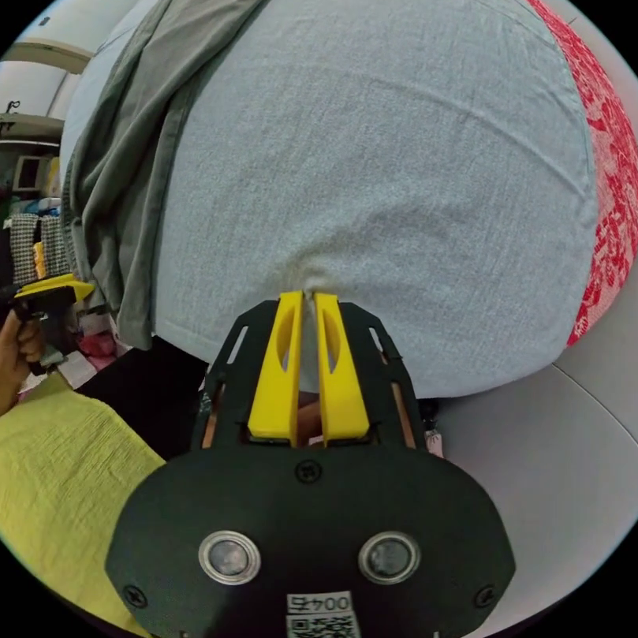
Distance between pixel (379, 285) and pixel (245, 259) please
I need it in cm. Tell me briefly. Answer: Taking depth into account, pixel (379, 285) and pixel (245, 259) are 15.1 centimetres apart.
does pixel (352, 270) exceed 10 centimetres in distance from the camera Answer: Yes.
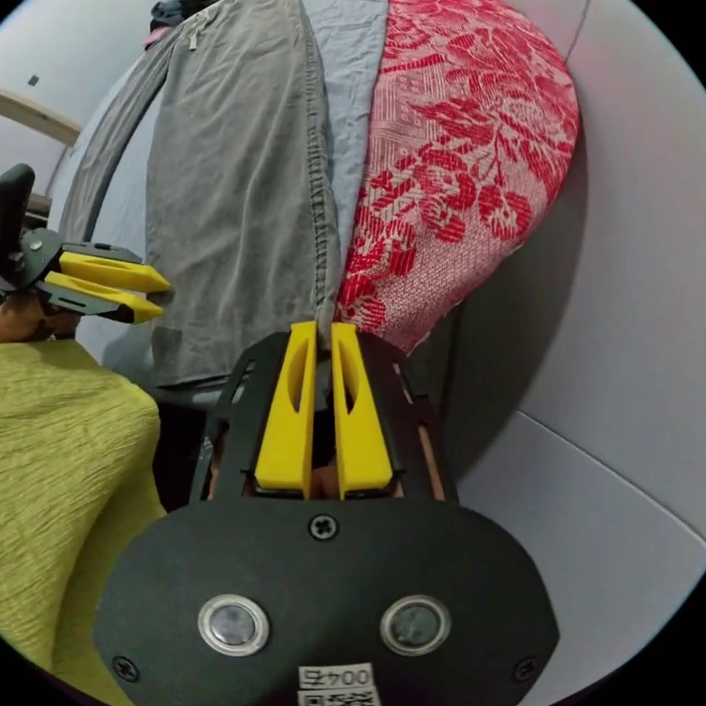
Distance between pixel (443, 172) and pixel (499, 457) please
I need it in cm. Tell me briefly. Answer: Taking depth into account, pixel (443, 172) and pixel (499, 457) are 68.4 centimetres apart.
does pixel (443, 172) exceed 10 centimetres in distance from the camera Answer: Yes.
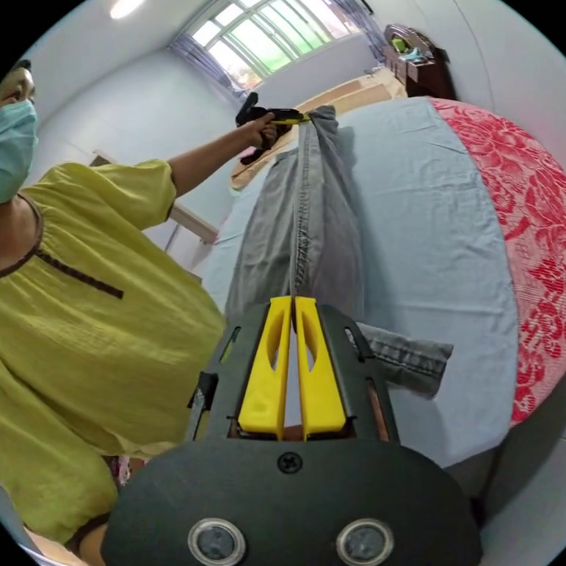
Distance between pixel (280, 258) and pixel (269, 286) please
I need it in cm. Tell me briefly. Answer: Taking depth into account, pixel (280, 258) and pixel (269, 286) are 11.4 centimetres apart.
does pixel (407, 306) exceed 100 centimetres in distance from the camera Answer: No.
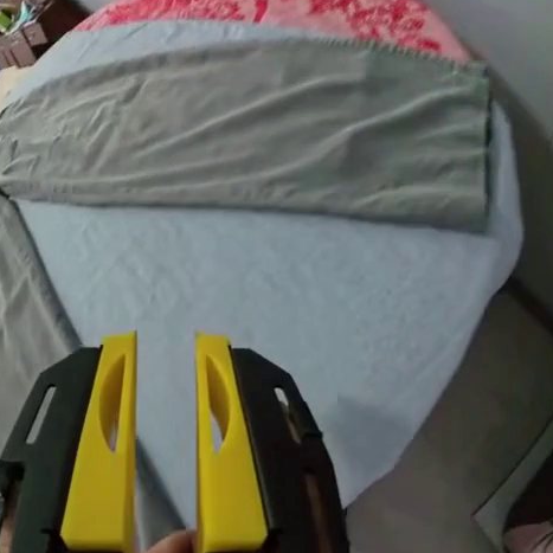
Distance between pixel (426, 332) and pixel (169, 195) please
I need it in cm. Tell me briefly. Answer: Taking depth into account, pixel (426, 332) and pixel (169, 195) are 36.2 centimetres apart.
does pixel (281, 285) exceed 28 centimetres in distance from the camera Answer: Yes.
